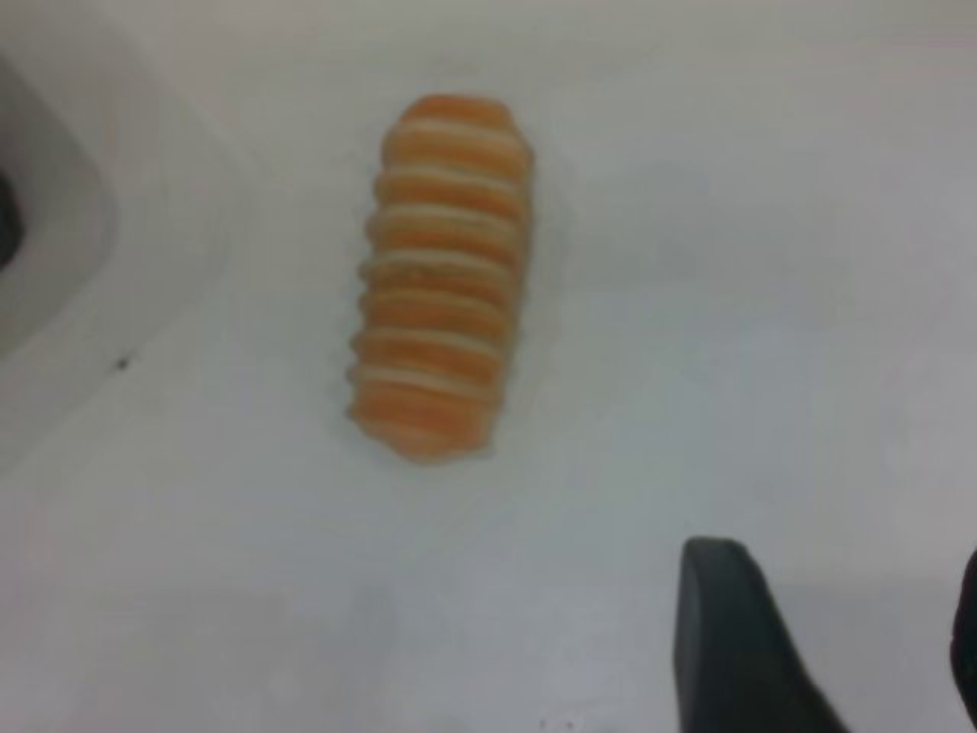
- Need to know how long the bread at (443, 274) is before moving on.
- It measures roughly 14.7 cm.
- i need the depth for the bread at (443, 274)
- That's 34.6 cm.
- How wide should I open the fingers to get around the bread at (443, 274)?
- Roughly 6.2 cm.
